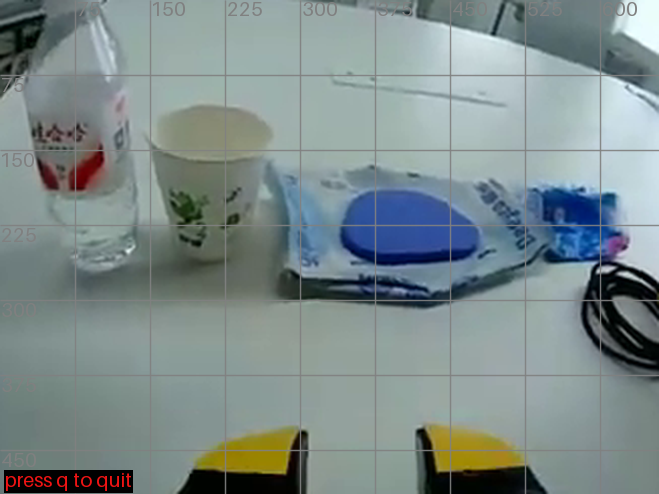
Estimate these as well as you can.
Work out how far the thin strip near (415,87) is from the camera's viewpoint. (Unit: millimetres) ~586 mm
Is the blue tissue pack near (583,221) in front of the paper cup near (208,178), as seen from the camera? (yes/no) no
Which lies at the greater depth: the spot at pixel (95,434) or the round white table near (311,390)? the round white table near (311,390)
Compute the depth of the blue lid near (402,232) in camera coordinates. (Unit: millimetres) ~304 mm
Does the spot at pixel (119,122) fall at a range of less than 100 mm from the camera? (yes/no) no
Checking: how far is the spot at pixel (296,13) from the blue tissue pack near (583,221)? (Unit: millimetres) ~757 mm
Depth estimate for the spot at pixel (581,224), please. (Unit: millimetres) ~369 mm
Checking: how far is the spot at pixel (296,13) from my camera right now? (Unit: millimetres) ~844 mm
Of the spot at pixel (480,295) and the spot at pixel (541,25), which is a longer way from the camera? the spot at pixel (541,25)
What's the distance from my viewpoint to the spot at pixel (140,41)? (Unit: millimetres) ~574 mm
